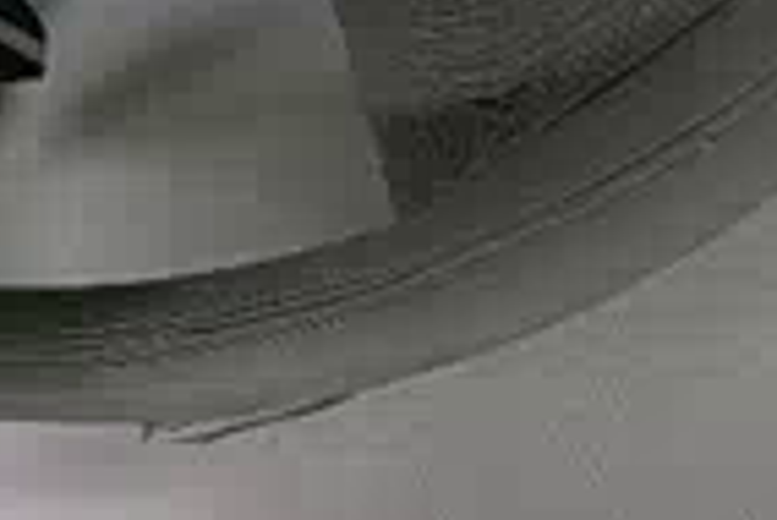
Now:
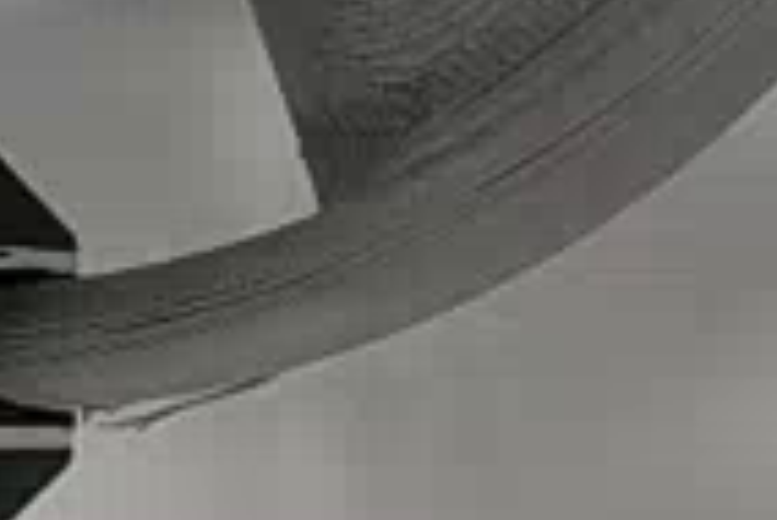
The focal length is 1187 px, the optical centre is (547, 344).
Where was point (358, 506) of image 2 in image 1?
out of view
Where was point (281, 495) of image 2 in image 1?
out of view
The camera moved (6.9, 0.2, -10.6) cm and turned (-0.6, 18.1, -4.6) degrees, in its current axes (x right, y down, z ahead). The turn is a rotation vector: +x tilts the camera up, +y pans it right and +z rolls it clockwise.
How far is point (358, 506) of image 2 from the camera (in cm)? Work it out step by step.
Same point in image 1: out of view, so can't triangulate
Depth ~ 28.7 cm
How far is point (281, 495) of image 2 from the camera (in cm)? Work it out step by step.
Same point in image 1: out of view, so can't triangulate
Depth ~ 28.3 cm
